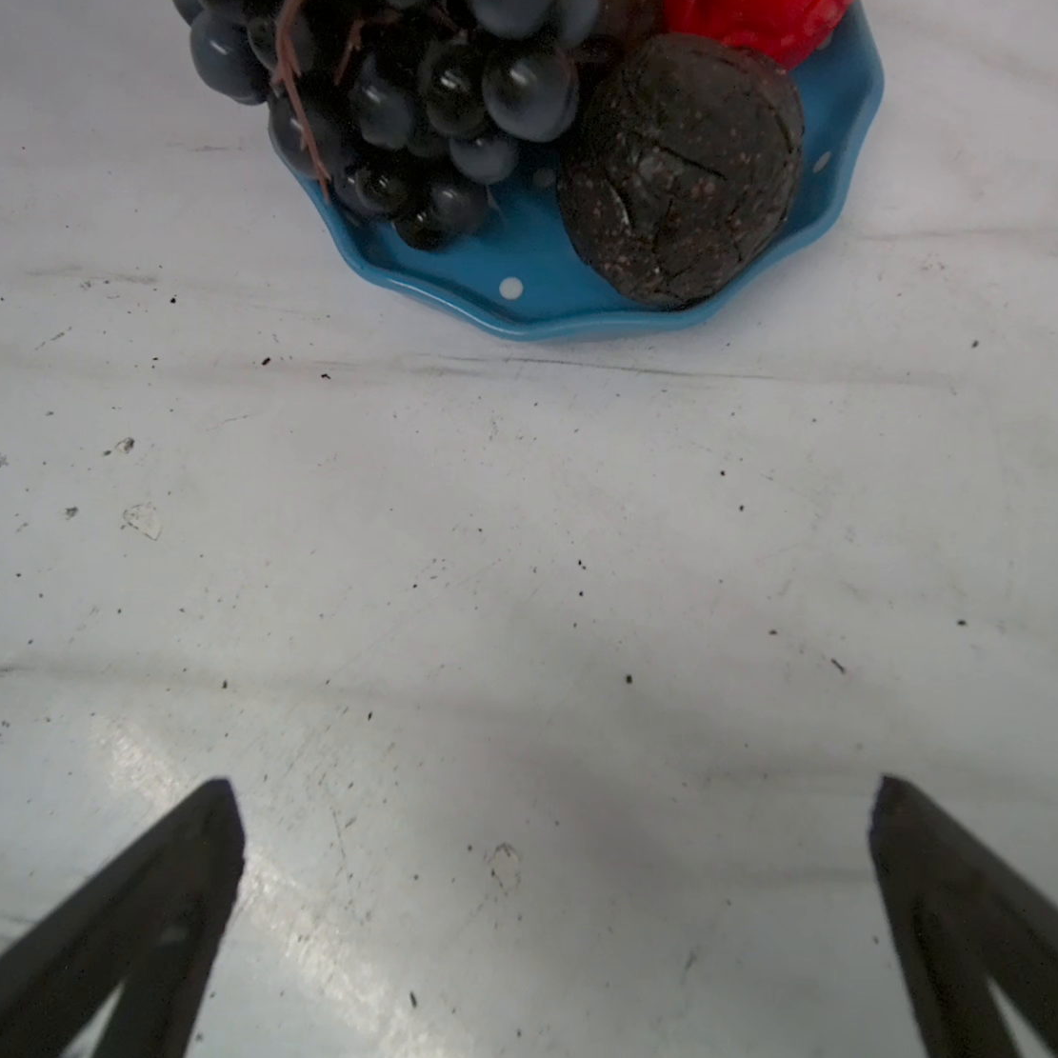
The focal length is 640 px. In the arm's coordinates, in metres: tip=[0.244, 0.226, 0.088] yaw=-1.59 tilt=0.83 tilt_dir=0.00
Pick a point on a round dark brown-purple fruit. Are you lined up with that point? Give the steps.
Round dark brown-purple fruit: at (680, 177)
Where the gripper would land if lowered straight down: (563, 786)
Error right in the picture ≈ 0.028 m
Error up in the picture ≈ 0.125 m
Picture right, in the arm's axes = (cos(yaw), sin(yaw)) = (cos(-1.59), sin(-1.59)) = (-0.019, -1.000)
Picture up, in the arm's axes = (-sin(yaw), cos(yaw)) = (1.000, -0.019)
Move = error right × picture right + error up × picture up = 0.028 × (-0.019, -1.000) + 0.125 × (1.000, -0.019) = (0.124, -0.030) m
Goal = tip + move = (0.244, 0.226) + (0.124, -0.030) = (0.368, 0.196) m
Distance to move = √(0.124² + (-0.030)²) = 0.128 m
Lined up (within 0.02 m)? 0.128 ≥ 0.02, so no
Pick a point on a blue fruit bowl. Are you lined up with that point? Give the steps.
Blue fruit bowl: at (509, 277)
Where the gripper would land if lowered straight down: (563, 786)
Error right in the picture ≈ -0.018 m
Error up in the picture ≈ 0.136 m
Picture right, in the arm's axes = (cos(yaw), sin(yaw)) = (cos(-1.59), sin(-1.59)) = (-0.019, -1.000)
Picture up, in the arm's axes = (-sin(yaw), cos(yaw)) = (1.000, -0.019)
Move = error right × picture right + error up × picture up = -0.018 × (-0.019, -1.000) + 0.136 × (1.000, -0.019) = (0.136, 0.015) m
Goal = tip + move = (0.244, 0.226) + (0.136, 0.015) = (0.380, 0.241) m
Distance to move = √(0.136² + 0.015²) = 0.137 m
Lined up (within 0.02 m)? 0.137 ≥ 0.02, so no
